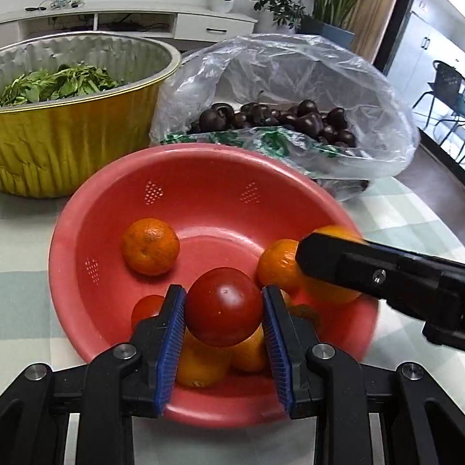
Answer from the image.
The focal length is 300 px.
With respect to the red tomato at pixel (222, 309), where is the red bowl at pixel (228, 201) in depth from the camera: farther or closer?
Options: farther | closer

farther

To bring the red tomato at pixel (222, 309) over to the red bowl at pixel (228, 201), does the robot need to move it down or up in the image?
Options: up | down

up

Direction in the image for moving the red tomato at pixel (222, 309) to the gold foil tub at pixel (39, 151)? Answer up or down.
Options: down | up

up

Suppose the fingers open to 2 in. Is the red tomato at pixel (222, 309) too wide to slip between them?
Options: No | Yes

No

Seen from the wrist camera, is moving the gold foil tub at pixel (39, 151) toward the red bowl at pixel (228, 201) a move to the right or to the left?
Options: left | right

right

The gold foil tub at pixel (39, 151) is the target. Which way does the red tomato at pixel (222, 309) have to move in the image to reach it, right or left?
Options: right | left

left

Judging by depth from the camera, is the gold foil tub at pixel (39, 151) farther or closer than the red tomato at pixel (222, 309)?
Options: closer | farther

farther

